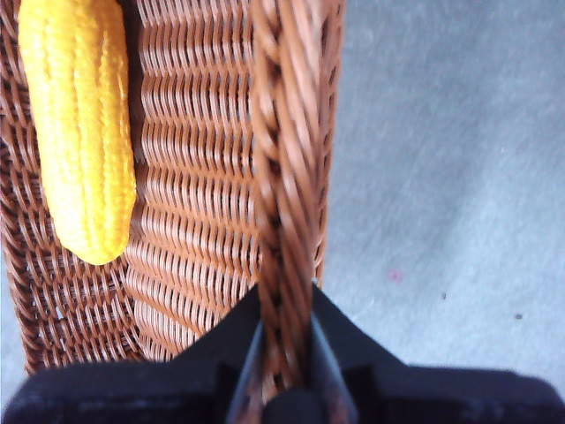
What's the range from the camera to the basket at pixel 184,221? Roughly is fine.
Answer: 8in from the camera.
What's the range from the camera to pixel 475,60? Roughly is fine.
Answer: 11in from the camera.
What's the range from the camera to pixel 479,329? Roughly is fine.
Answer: 12in from the camera.
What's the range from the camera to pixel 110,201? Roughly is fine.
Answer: 8in from the camera.
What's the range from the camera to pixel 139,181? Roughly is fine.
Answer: 8in from the camera.
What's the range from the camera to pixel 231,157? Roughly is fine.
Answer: 7in from the camera.
